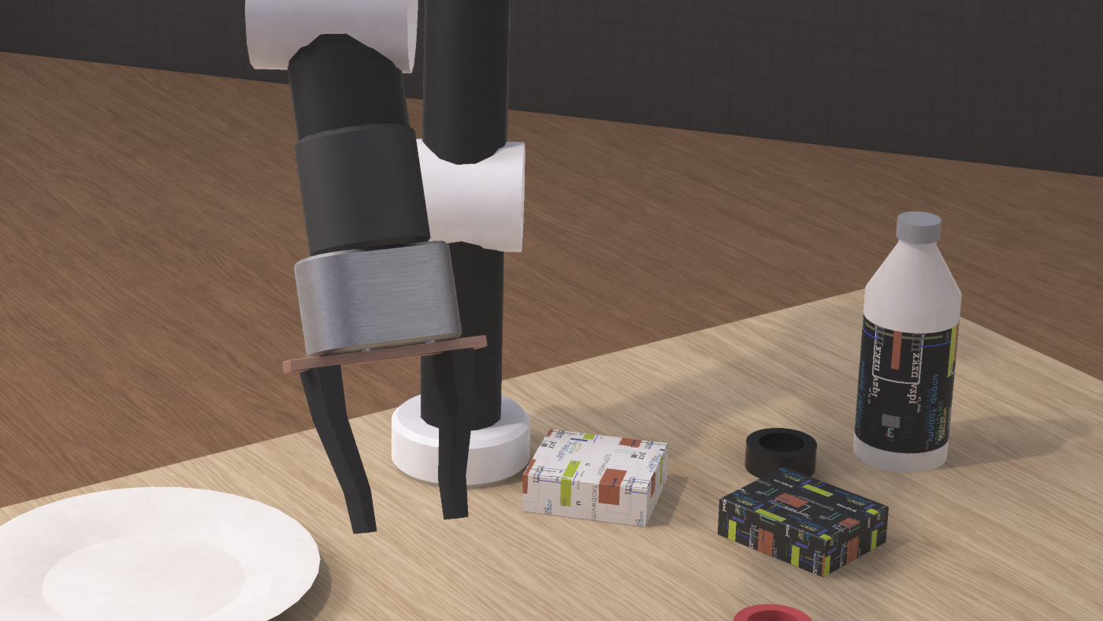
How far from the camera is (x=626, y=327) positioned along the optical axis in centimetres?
369.1

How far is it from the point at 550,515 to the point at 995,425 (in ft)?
1.197

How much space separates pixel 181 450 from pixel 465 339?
2.056 metres

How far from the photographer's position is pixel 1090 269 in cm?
396.5

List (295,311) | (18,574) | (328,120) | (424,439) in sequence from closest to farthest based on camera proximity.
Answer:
(328,120), (18,574), (424,439), (295,311)

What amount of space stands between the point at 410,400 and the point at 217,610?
276mm

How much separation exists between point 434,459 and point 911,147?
2.917 meters

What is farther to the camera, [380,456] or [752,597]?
[380,456]

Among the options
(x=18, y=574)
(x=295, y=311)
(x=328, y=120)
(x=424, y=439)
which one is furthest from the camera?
(x=295, y=311)

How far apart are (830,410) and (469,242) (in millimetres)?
341

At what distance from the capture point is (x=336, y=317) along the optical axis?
1.213 m

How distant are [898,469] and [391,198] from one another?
2.070ft

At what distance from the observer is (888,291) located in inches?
67.04

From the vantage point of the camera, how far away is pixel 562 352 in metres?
3.595

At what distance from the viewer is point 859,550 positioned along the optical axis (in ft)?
5.296

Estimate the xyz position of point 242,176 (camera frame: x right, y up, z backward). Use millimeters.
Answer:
(-535, 231, -4291)

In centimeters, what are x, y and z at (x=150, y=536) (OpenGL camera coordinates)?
(-26.1, -14.7, -161.3)

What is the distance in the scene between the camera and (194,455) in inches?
127.67

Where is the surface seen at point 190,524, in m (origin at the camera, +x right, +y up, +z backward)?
(-0.236, -0.140, -1.621)

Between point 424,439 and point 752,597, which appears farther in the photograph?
point 424,439

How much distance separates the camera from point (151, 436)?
3.294 m

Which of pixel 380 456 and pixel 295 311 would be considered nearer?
pixel 380 456

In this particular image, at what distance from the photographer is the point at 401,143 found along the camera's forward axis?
1231 mm
